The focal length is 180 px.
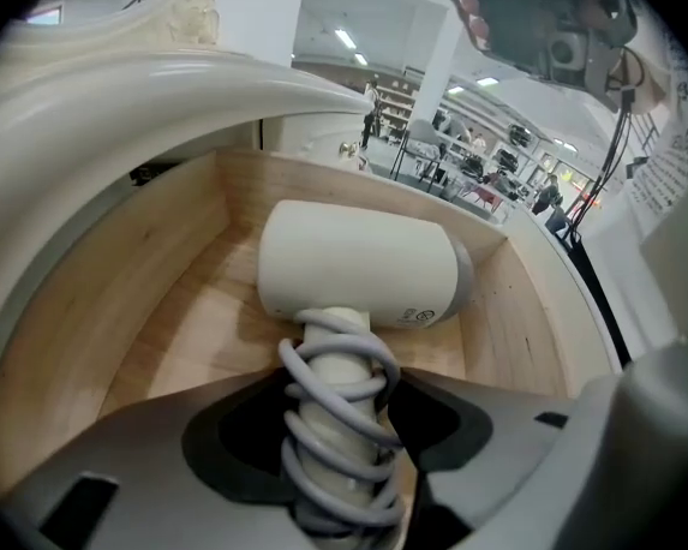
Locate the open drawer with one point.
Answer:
(124, 287)

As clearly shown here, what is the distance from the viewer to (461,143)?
1.96 meters

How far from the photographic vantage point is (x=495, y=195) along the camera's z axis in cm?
220.1

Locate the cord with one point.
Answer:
(336, 459)

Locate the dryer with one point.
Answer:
[359, 274]

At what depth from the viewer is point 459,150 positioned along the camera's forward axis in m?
2.00

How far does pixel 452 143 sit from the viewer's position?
197.0 cm

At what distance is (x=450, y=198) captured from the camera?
2.28 metres

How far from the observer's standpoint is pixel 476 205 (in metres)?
2.35

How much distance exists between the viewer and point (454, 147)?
1.98m

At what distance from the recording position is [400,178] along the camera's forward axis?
2.25 meters

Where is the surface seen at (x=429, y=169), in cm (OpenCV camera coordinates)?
(111.4, -138.0, 208.2)

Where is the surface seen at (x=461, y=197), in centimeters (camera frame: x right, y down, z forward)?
(171.7, -114.2, 229.6)
